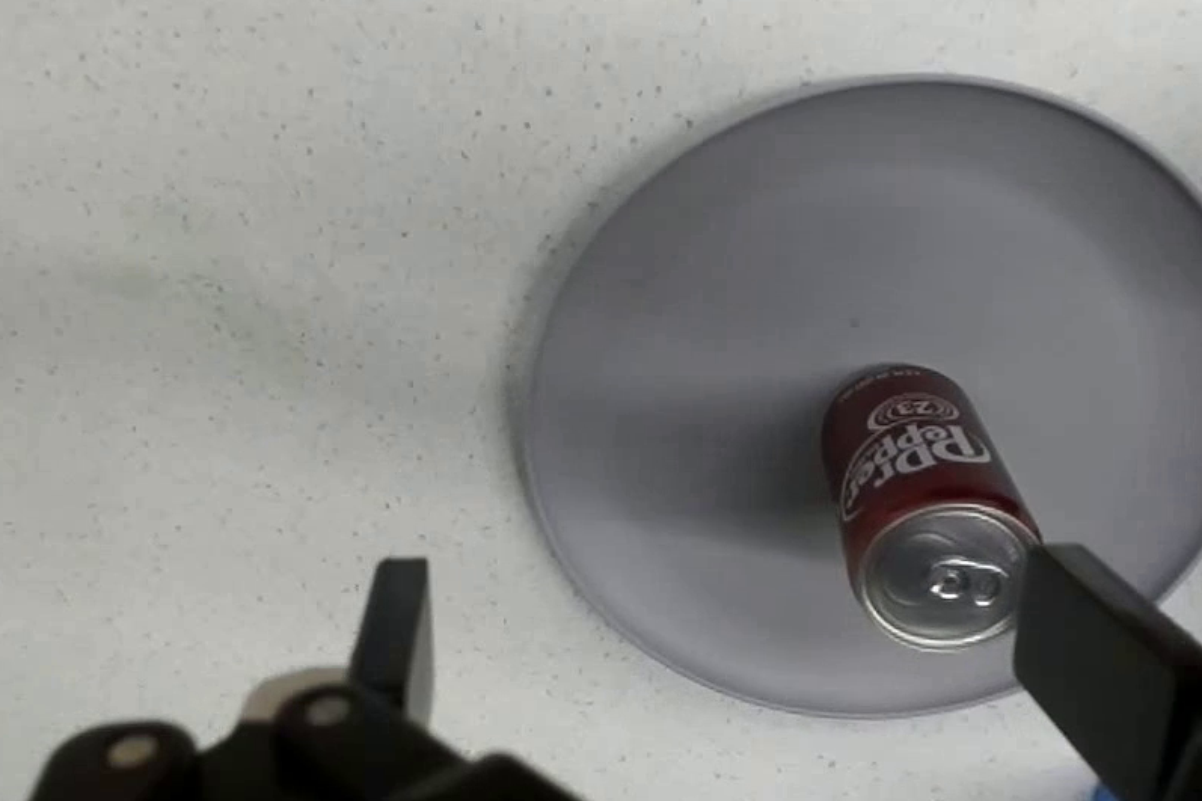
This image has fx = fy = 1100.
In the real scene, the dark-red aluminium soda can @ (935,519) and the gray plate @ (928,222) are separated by 12.2 cm, point to point.
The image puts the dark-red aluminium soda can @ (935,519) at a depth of 32.3 cm.
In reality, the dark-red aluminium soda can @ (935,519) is 5.2 cm wide.
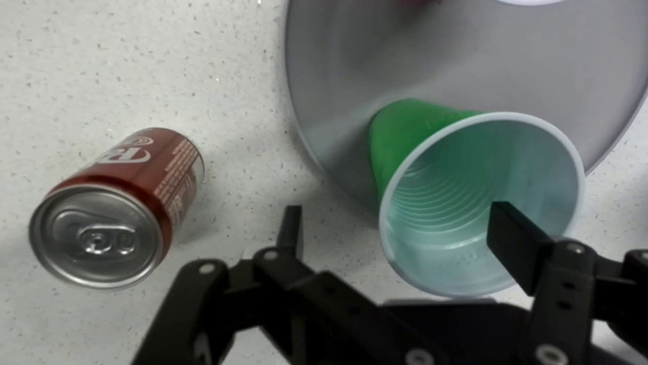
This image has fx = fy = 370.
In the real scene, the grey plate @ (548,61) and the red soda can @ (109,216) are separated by 29.0 cm, point to point.
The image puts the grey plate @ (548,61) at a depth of 26.4 cm.
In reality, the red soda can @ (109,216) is 5.5 cm wide.
